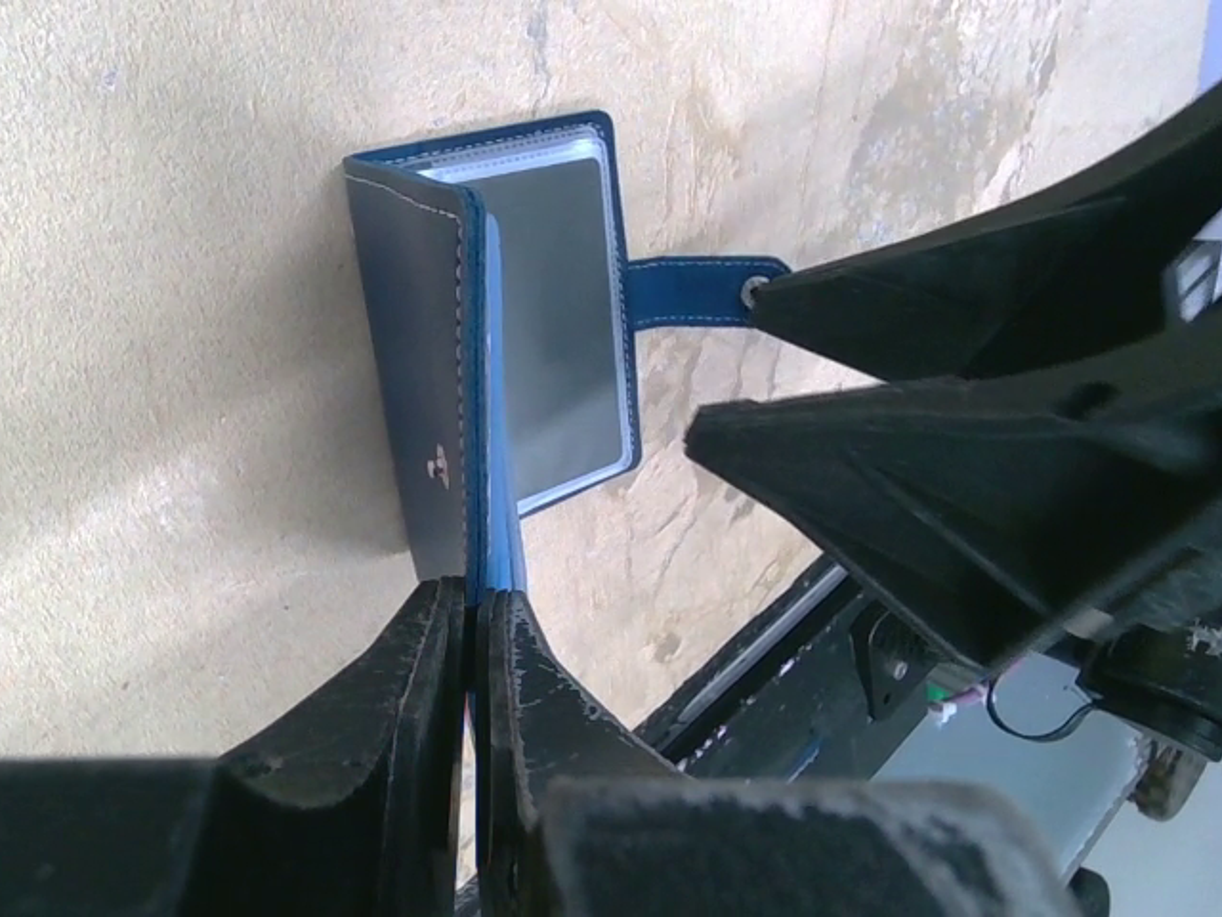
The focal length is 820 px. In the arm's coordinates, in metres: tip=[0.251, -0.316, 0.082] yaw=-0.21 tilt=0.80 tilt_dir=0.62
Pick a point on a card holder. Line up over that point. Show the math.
Card holder: at (548, 276)
Going straight down, the gripper lands at: (320, 496)
Error right in the image ≈ 0.059 m
Error up in the image ≈ 0.053 m
Image right, in the arm's axes = (cos(yaw), sin(yaw)) = (cos(-0.21), sin(-0.21)) = (0.978, -0.208)
Image up, in the arm's axes = (-sin(yaw), cos(yaw)) = (0.208, 0.978)
Move = error right * image right + error up * image up = 0.059 * (0.978, -0.208) + 0.053 * (0.208, 0.978) = (0.069, 0.040) m
New position = tip + move = (0.251, -0.316) + (0.069, 0.040) = (0.320, -0.276) m
Distance to move = sqrt(0.069^2 + 0.040^2) = 0.080 m
Already lined up (within 0.02 m)? 0.080 >= 0.02, so no
